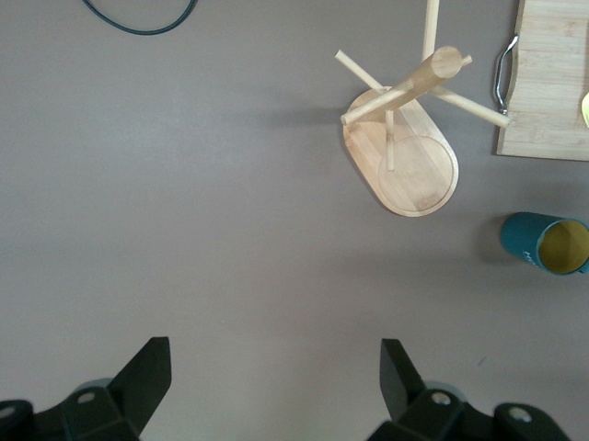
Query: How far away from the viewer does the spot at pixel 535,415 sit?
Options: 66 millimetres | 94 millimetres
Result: 94 millimetres
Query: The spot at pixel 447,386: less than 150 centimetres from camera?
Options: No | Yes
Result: Yes
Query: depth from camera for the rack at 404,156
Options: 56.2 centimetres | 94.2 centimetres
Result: 56.2 centimetres
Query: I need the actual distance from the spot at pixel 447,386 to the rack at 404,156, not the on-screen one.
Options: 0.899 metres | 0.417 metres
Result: 0.417 metres
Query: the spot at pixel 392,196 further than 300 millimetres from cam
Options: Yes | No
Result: Yes
